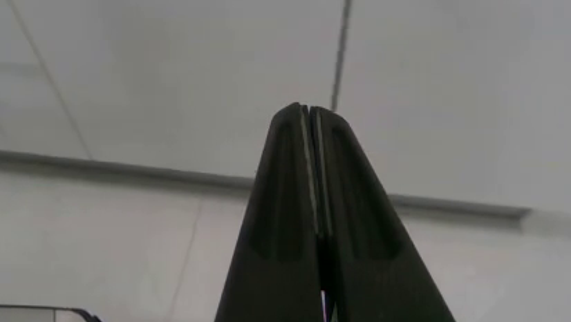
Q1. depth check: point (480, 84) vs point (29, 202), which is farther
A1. Point (29, 202)

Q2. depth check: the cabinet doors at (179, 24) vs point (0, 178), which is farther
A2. Point (0, 178)

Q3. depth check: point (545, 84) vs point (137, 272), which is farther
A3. Point (137, 272)

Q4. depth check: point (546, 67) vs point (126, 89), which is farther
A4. Point (126, 89)

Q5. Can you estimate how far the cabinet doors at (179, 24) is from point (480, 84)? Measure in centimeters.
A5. 38 centimeters

